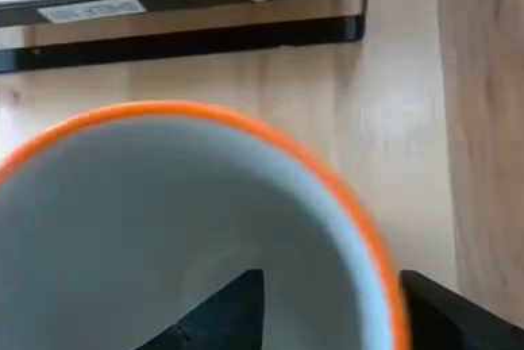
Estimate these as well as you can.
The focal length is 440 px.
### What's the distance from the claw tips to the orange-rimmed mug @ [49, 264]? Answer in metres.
0.07 m

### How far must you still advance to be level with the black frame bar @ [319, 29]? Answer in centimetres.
10 cm

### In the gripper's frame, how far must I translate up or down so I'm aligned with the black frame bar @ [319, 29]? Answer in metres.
0.07 m up

